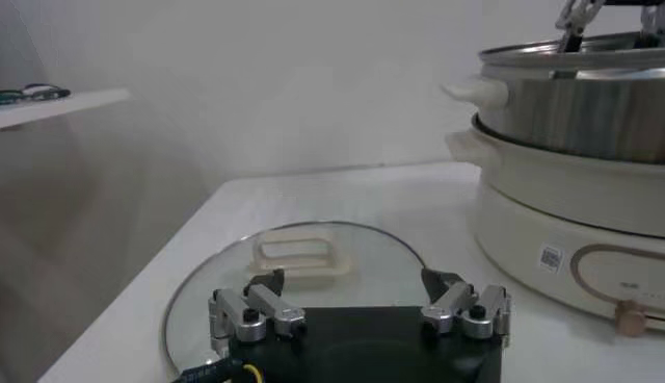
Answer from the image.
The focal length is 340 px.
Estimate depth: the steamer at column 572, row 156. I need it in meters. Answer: 0.256 m or so.
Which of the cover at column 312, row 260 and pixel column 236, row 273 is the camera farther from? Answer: Looks like pixel column 236, row 273.
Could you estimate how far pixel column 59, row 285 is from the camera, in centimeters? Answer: About 89.3 cm from the camera.
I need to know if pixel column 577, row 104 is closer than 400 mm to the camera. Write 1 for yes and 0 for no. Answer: 1
